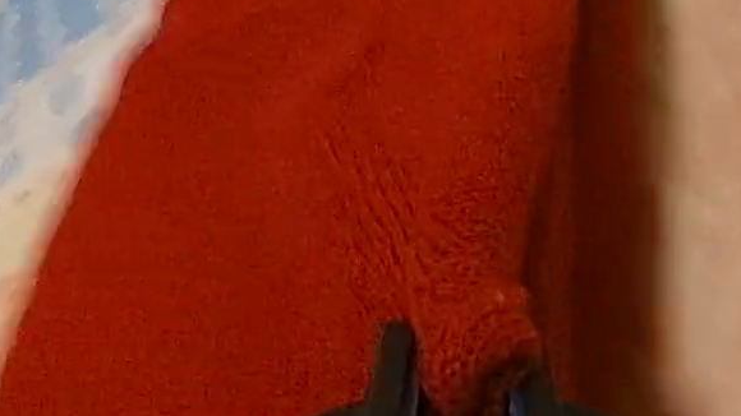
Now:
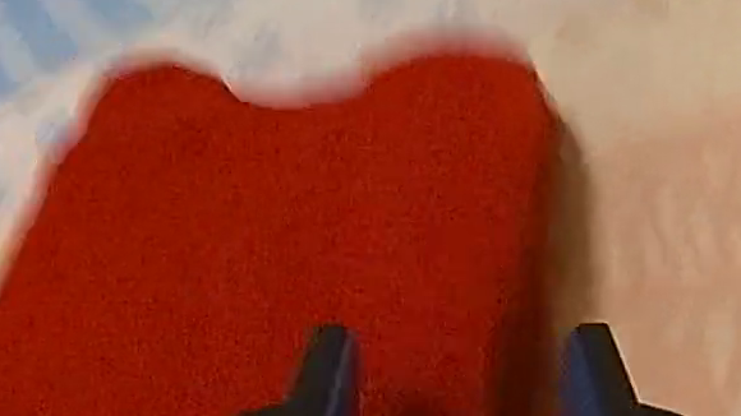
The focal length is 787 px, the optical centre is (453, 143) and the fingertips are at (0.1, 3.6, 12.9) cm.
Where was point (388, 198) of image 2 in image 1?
[450, 46]
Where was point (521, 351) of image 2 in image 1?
[618, 186]
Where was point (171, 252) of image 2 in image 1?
[234, 135]
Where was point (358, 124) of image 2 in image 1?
out of view
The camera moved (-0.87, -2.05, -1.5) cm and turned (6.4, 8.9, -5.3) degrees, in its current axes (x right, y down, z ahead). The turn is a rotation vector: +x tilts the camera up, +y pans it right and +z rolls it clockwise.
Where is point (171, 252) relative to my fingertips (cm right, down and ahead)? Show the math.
Same point in image 1: (234, 135)
Lens distortion: too large to triangulate
Estimated depth ≈ 23.3 cm
Right of the camera ≈ -8.8 cm
Down from the camera ≈ 3.4 cm
Offset = (right, down, depth) - fingertips = (-8.8, 3.4, 23.3) - (0.1, 3.6, 12.9) = (-8.9, -0.2, 10.4) cm
Is that point where the fingertips would close? no
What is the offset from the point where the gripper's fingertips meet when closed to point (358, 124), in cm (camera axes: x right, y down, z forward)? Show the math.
Same point in image 1: out of view, so can't triangulate
Estimated depth ≈ 25.1 cm
Right of the camera = (x - centre x) × depth / focal length = (358 - 453) × 25.1 / 787 = -3.0 cm
Down from the camera = (y - centre y) × depth / focal length = (124 - 143) × 25.1 / 787 = -0.6 cm
Offset = (right, down, depth) - fingertips = (-3.0, -0.6, 25.1) - (0.1, 3.6, 12.9) = (-3.1, -4.2, 12.2) cm
Is that point where the fingertips would close? no
